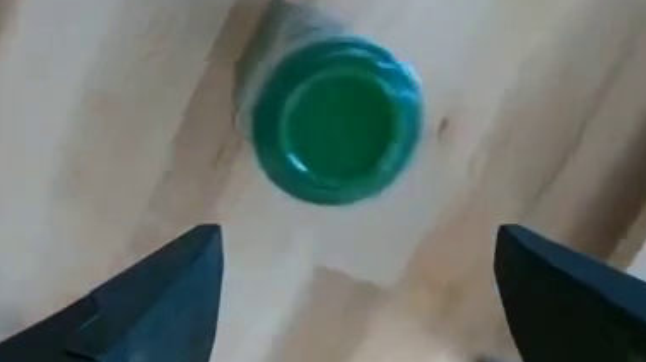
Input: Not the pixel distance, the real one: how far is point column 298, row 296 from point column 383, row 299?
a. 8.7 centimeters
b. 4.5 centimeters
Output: b
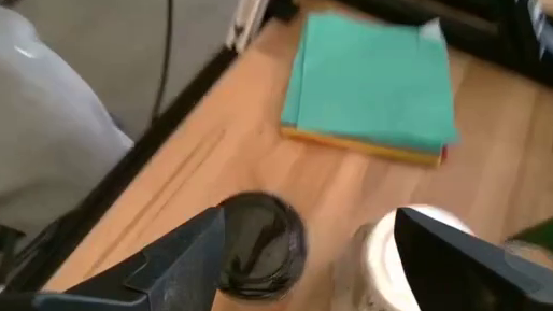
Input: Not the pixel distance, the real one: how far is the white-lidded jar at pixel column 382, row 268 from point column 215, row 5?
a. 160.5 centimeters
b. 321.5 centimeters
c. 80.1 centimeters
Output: a
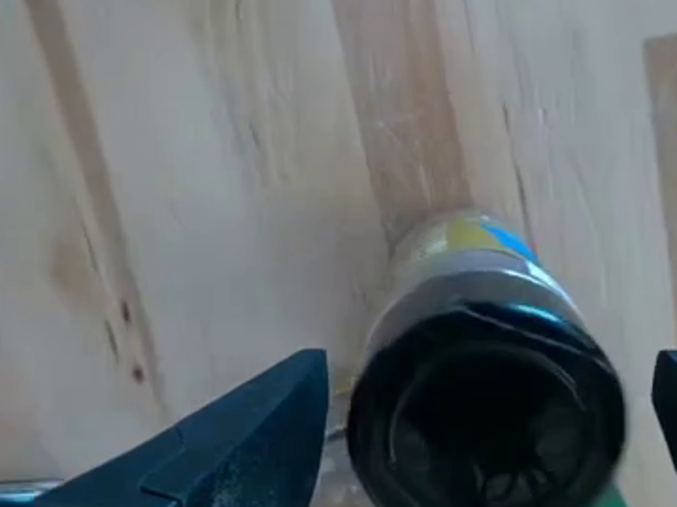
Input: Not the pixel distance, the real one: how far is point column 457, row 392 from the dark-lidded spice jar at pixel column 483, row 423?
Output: 0.6 centimeters
